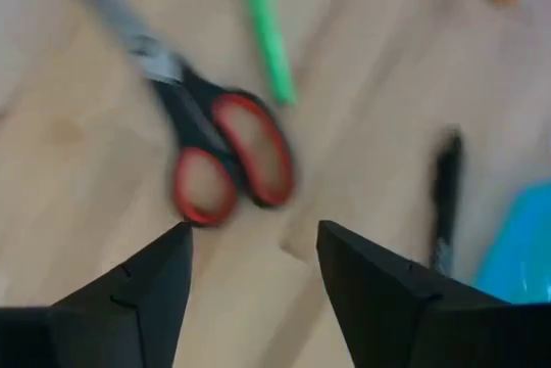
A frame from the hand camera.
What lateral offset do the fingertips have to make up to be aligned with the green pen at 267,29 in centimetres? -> 0.9cm right
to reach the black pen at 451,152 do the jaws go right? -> Yes
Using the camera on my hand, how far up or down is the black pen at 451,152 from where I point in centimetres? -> 0.6cm up
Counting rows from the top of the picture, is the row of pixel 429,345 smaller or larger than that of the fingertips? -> Larger
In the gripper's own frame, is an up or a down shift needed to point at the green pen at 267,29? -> Up
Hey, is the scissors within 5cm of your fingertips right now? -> No
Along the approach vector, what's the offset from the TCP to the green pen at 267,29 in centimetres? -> 11.1cm
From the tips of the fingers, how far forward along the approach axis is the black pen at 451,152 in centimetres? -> 9.3cm
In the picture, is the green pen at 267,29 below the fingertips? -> No
